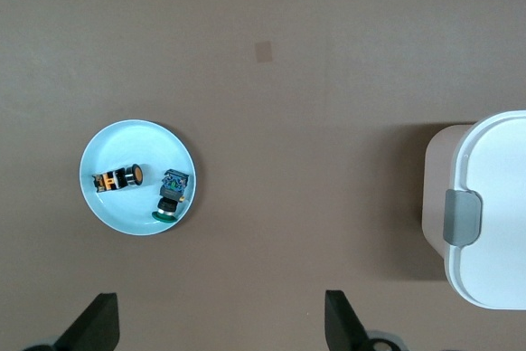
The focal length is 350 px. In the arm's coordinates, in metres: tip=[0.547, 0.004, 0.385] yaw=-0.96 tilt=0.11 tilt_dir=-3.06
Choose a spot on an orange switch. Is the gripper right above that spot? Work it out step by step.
Orange switch: at (117, 178)
Spot straight below the gripper: (252, 160)
Gap right in the image ≈ -0.202 m
Gap up in the image ≈ -0.018 m
Image right, in the arm's axes = (cos(yaw), sin(yaw)) = (cos(-0.96), sin(-0.96)) = (0.574, -0.819)
Image up, in the arm's axes = (-sin(yaw), cos(yaw)) = (0.819, 0.574)
Move = gap right * image right + gap up * image up = -0.202 * (0.574, -0.819) + (-0.018) * (0.819, 0.574) = (-0.131, 0.155) m
Goal = tip + move = (0.547, 0.004) + (-0.131, 0.155) = (0.416, 0.159) m
Length of the move = sqrt((-0.131)^2 + 0.155^2) = 0.203 m
Lined up (within 0.02 m)? 0.203 >= 0.02, so no
